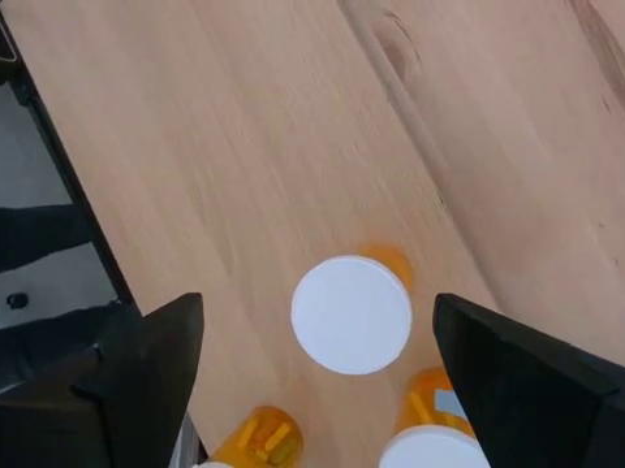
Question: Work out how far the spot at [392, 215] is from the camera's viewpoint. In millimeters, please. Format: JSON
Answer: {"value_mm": 216}

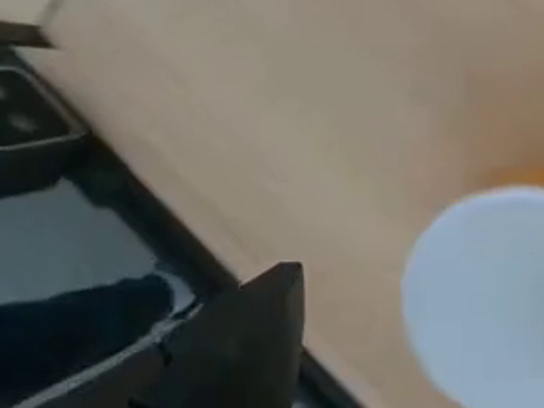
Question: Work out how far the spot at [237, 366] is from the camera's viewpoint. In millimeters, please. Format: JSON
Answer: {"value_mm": 76}

